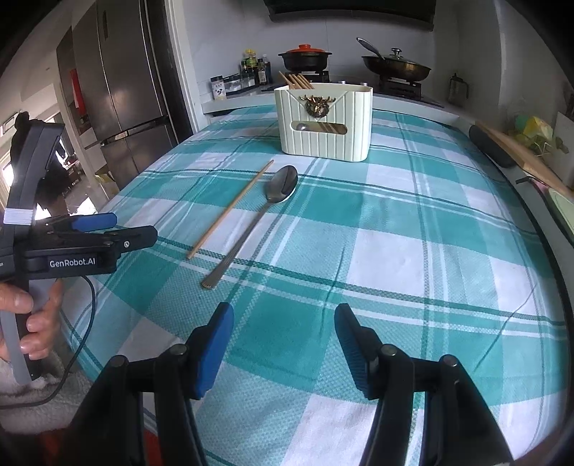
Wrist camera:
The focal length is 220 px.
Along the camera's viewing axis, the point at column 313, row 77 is 778 mm out.
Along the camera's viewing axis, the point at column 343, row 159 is 346 mm out.
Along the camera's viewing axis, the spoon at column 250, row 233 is 246 mm out.
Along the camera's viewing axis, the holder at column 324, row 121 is 307 mm out.
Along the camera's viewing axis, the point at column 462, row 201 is 252 mm out.
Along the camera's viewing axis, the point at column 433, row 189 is 275 mm out.
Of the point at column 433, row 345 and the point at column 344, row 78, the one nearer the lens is the point at column 433, row 345.
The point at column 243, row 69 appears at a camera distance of 918 mm.
